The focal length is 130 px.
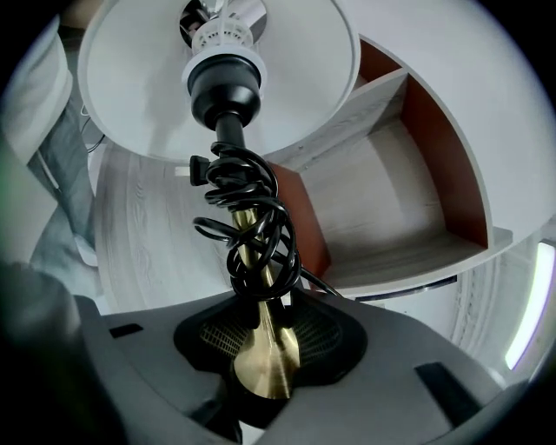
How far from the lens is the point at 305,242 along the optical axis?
242 mm

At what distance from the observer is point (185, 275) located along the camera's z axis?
291 millimetres

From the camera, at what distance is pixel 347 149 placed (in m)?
0.244

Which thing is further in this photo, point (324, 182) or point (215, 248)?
point (215, 248)

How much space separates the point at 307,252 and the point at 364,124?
0.265 m

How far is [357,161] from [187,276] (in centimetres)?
49.4

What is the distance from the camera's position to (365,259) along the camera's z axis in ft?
0.767

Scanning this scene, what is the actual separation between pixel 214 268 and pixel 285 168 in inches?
13.19

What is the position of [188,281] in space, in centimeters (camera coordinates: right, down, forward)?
(-23.5, 15.6, 29.0)

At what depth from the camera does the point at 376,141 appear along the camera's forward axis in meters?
0.205

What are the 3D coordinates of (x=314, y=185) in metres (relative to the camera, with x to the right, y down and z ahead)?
(0.090, -0.089, 0.306)

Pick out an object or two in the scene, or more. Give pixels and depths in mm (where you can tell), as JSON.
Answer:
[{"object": "black socket", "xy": [224, 83]}, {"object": "brass stem", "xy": [265, 343], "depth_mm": 80}, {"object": "black cord", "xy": [286, 237]}]

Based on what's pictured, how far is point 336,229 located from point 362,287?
156 millimetres

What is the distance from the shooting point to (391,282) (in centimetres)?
12.7

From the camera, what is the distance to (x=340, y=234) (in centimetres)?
28.5

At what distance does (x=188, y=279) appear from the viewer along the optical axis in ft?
0.961

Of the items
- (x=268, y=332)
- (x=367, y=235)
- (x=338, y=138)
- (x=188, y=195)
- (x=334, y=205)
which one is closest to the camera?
(x=268, y=332)

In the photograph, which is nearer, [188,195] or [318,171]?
[318,171]
